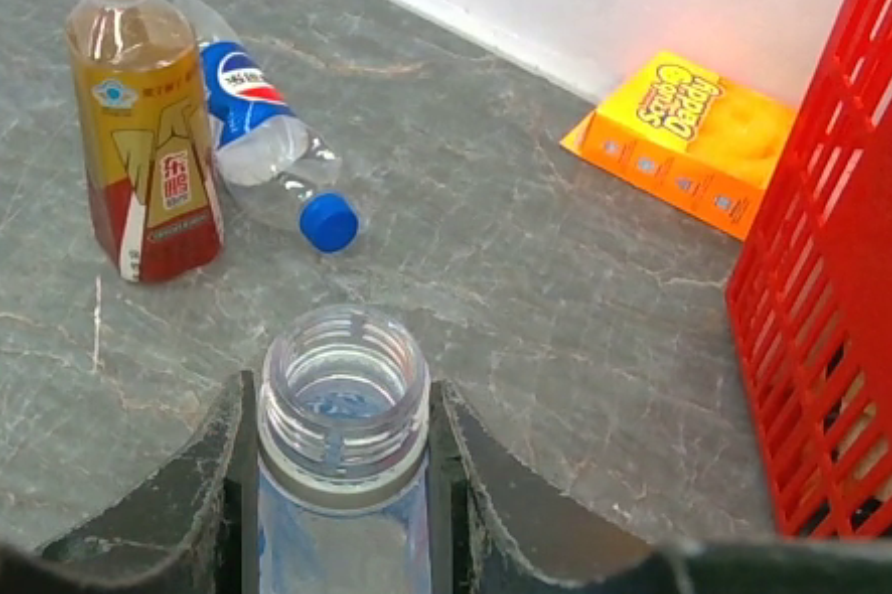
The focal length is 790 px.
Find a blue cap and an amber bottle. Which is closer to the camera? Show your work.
Blue cap: pixel (329, 222), depth ≈ 43.7 cm
Amber bottle: pixel (147, 131), depth ≈ 37.3 cm
Compare the depths: 37.3 < 43.7
Closer to the camera: amber bottle
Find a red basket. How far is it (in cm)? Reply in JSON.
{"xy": [888, 242], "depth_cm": 29.3}
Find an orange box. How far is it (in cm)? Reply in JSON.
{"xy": [681, 131], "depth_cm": 51.5}
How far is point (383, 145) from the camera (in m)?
0.547
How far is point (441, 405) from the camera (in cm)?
12.8
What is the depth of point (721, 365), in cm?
44.2
